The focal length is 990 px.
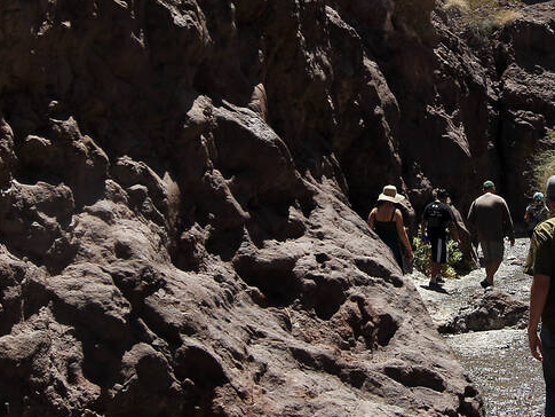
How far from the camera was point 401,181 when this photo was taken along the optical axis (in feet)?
50.7

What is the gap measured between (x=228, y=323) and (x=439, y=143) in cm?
1475

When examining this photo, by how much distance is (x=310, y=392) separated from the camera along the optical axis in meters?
4.92

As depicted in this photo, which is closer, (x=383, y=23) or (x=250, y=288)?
(x=250, y=288)

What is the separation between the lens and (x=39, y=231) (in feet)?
14.1

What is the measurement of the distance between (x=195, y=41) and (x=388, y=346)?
2.09 metres

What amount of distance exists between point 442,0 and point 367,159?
696 inches

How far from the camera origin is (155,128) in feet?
17.6

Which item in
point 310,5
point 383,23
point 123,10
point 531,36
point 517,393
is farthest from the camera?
point 531,36

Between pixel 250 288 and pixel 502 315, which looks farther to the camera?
pixel 502 315

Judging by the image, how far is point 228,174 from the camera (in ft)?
19.5

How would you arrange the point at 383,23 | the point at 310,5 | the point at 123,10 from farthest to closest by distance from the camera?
1. the point at 383,23
2. the point at 310,5
3. the point at 123,10

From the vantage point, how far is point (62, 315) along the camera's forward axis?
4.20 m

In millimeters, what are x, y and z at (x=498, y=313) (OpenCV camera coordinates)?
(2386, 1138, 10631)

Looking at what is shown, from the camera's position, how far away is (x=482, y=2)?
32.4m

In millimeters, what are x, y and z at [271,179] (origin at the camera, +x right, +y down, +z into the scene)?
(-28, -184, 6213)

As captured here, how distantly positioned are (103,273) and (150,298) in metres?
0.26

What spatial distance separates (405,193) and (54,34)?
12.2 metres

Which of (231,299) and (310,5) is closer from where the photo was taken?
(231,299)

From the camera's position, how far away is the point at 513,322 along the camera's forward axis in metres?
10.6

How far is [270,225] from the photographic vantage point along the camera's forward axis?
6.11m

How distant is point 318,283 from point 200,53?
153 centimetres

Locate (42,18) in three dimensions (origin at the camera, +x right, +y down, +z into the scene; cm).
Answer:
(-105, -86, 463)
